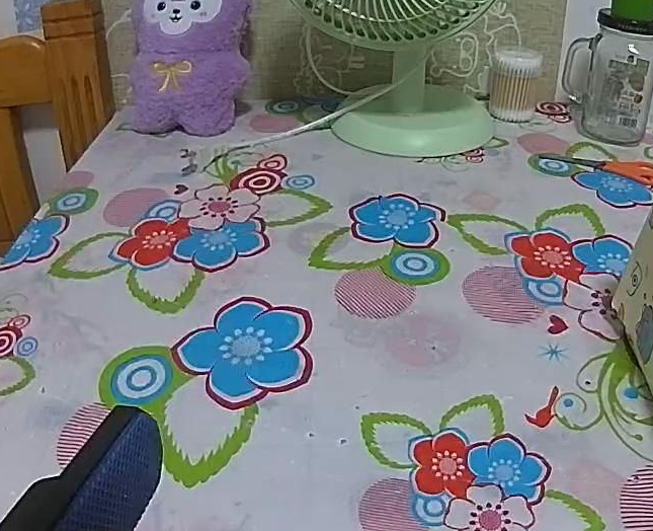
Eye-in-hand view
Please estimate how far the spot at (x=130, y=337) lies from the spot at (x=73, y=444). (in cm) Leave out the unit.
9.0
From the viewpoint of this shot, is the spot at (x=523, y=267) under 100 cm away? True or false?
true
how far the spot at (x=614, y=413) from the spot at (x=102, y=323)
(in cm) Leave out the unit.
32.0
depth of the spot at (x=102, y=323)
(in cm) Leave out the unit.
39.4
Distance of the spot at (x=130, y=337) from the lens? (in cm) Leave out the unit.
38.3
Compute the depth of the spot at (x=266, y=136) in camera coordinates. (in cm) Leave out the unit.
64.0
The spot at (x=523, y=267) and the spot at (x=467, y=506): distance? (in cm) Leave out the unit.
21.1
